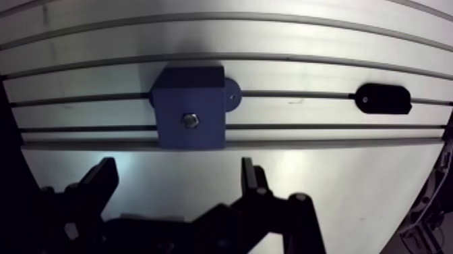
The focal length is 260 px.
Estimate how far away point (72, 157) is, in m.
0.365
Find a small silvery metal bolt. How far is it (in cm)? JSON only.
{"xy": [191, 121], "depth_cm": 27.1}
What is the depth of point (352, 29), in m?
0.284
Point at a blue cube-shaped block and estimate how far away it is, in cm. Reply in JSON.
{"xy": [187, 90], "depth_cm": 25.4}
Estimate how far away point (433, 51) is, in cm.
28.9
